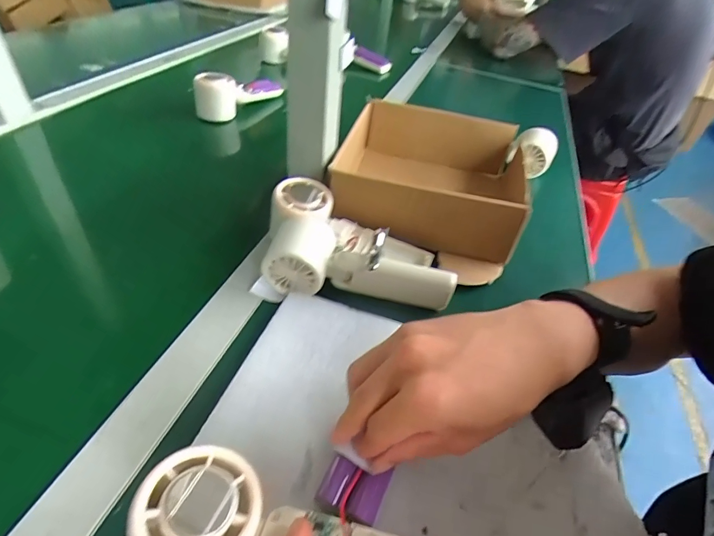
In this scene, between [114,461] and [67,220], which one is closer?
[114,461]

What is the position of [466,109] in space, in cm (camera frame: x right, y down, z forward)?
(29.0, -42.1, 109.7)

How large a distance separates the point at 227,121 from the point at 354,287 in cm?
39.9

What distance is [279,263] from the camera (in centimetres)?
34.7

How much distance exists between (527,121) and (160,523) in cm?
118.0

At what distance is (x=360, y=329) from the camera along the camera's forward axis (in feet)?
1.129

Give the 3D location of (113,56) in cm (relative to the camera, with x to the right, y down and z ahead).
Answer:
(-82.8, -72.0, 140.9)

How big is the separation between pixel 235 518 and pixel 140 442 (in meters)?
0.122

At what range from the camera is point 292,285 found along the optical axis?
37.0 cm

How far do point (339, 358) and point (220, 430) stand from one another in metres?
0.099

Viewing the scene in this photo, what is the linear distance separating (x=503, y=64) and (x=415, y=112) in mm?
686

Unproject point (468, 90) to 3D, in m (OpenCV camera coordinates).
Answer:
(0.272, -0.432, 1.008)

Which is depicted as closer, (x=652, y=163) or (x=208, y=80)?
(x=208, y=80)

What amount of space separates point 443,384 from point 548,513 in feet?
0.441

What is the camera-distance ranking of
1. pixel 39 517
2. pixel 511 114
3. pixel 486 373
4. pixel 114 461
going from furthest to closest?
pixel 511 114 → pixel 114 461 → pixel 39 517 → pixel 486 373

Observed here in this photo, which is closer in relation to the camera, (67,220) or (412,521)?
(412,521)

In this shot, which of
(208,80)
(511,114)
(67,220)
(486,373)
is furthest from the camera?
(511,114)

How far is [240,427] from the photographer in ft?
0.905

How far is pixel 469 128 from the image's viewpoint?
562mm

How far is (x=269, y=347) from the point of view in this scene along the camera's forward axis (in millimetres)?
328

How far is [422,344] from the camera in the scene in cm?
20.9

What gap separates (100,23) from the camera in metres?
1.282

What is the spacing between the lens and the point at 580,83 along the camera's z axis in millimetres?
1318
